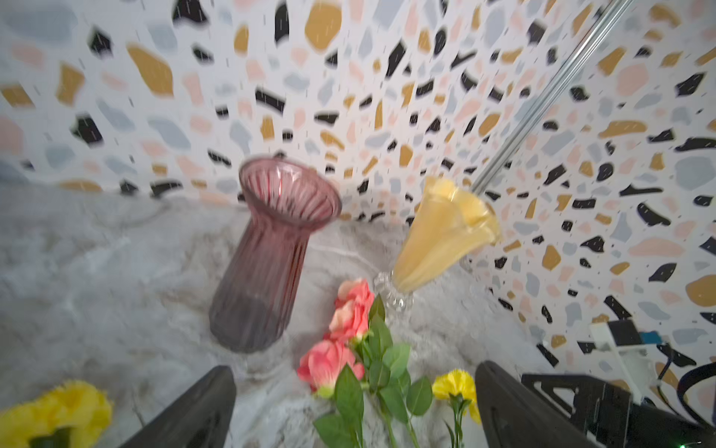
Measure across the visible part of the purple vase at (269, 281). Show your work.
Physical size: about 22.1 cm
Edges: (255, 351), (295, 164)
Size in the image = sqrt((295 - 255)^2 + (351 - 164)^2) = 191 px
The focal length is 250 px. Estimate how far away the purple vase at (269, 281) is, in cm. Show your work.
Depth = focal length * physical size / size in the image = 250 * 22.1 / 191 = 28.9 cm
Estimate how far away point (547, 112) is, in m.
0.68
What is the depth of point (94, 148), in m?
0.37
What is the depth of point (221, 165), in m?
0.46
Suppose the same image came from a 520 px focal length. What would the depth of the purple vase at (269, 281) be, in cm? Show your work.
Depth = focal length * physical size / size in the image = 520 * 22.1 / 191 = 60.2 cm
